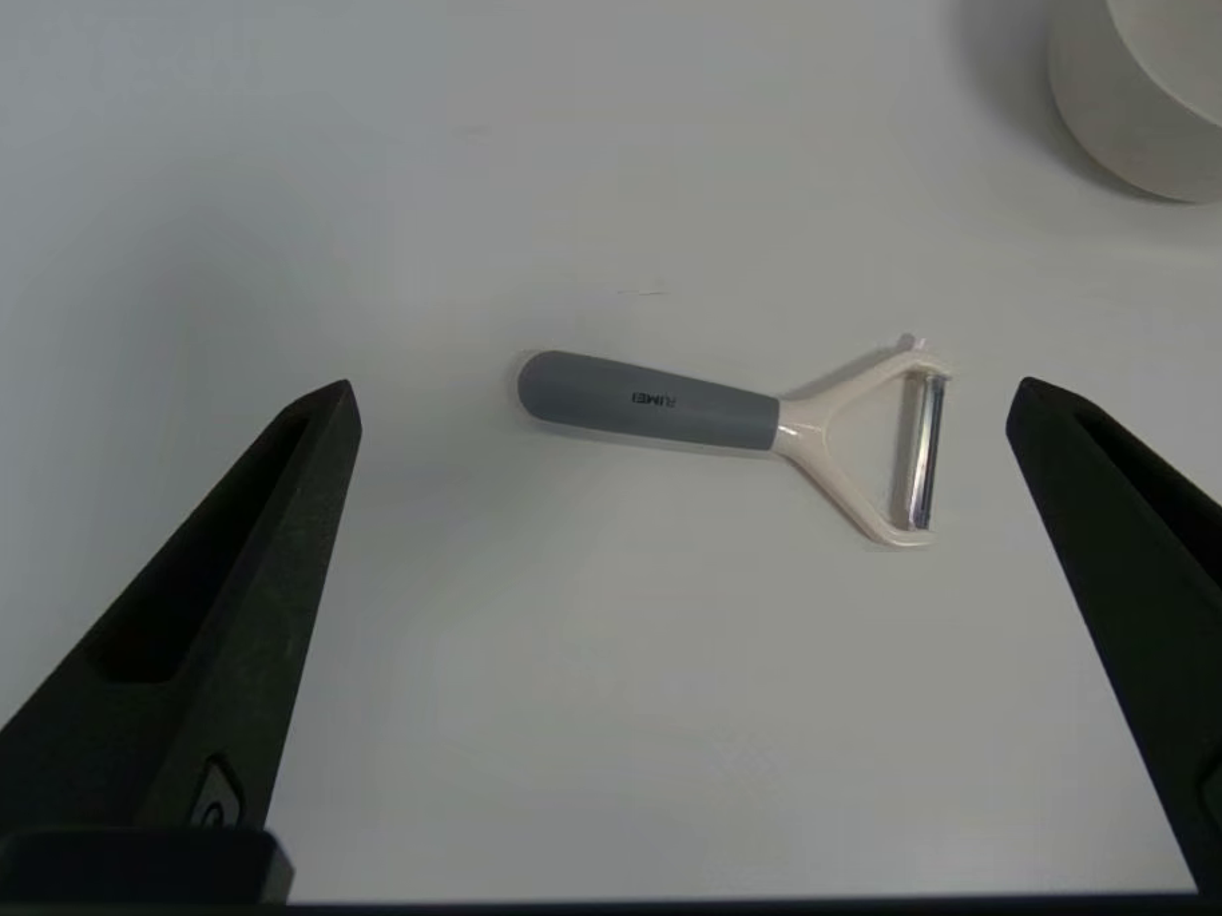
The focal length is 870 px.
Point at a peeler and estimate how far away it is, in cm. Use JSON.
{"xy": [591, 392], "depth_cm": 27.9}
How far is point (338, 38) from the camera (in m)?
0.33
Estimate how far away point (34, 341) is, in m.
0.31
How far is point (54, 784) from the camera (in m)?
0.06
